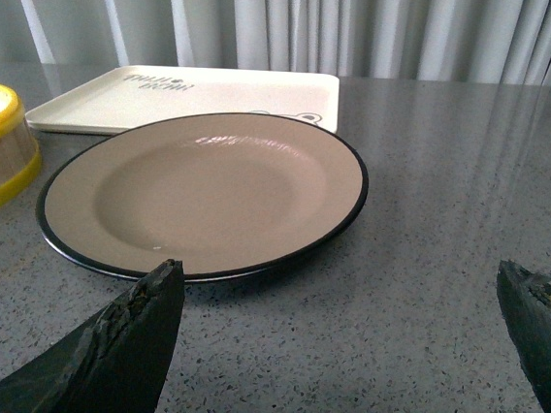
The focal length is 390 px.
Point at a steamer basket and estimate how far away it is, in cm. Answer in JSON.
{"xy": [15, 151], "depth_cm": 33.5}
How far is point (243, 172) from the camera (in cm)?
33.4
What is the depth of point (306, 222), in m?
0.246
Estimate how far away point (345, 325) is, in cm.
22.3
